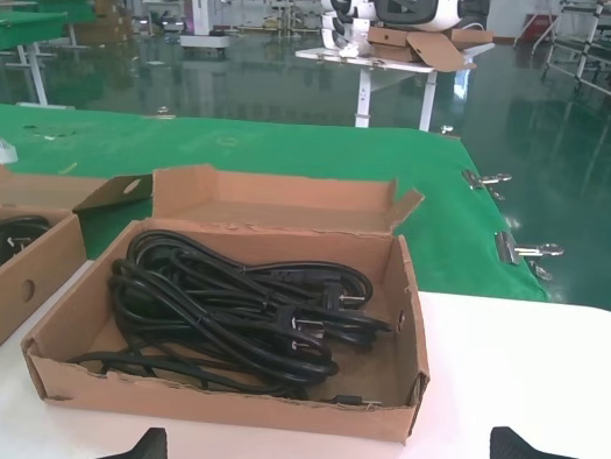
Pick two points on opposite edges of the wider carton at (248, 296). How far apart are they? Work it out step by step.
True size: about 24.9 cm
Opposite edges: (79, 280), (420, 314)
Apparent size = sqrt((420 - 79)^2 + (314 - 280)^2) = 343 px
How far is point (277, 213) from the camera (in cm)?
57.4
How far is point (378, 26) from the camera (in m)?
1.620
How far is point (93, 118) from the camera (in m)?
0.922
